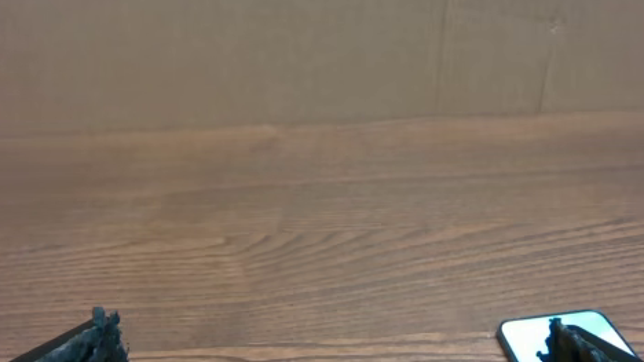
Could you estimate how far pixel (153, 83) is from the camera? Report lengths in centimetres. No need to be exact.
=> I'd estimate 60 centimetres.
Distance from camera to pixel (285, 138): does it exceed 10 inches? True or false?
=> True.
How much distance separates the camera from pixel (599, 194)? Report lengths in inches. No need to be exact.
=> 17 inches or so.
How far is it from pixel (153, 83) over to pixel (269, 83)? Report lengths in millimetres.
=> My estimate is 154 millimetres.
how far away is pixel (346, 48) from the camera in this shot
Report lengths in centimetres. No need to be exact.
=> 58 centimetres from the camera.
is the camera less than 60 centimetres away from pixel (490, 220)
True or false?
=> True.
